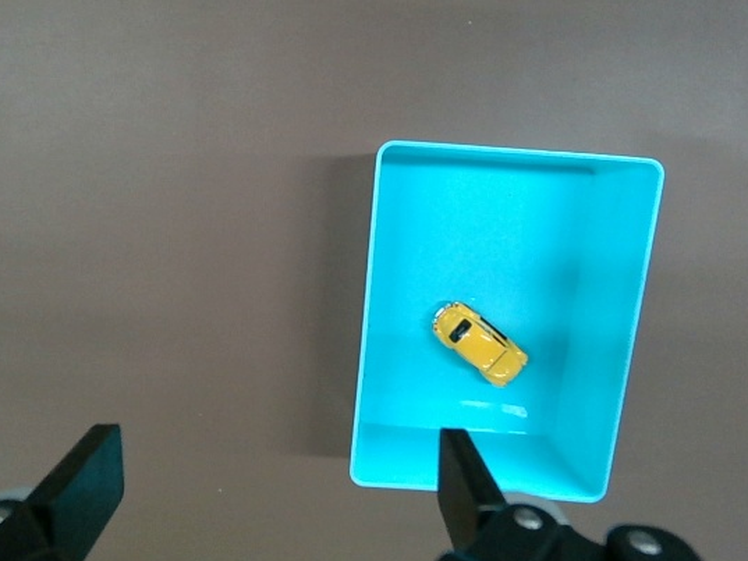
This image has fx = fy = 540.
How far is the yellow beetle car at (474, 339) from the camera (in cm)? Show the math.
Actual size ≈ 10.4 cm
Edges: (439, 311), (518, 375)
Size in pixels = √((518 - 439)² + (375 - 311)²) = 102 px
Depth = focal length × actual size / size in pixels = 540 × 10.4 / 102 = 55.1 cm
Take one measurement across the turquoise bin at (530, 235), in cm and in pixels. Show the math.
Actual size ≈ 25.1 cm
Edges: (364, 310), (634, 333)
Size in pixels = √((634 - 364)² + (333 - 310)²) = 271 px
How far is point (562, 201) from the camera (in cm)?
55.0
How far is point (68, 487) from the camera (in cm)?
11.8
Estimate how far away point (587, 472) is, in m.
0.496
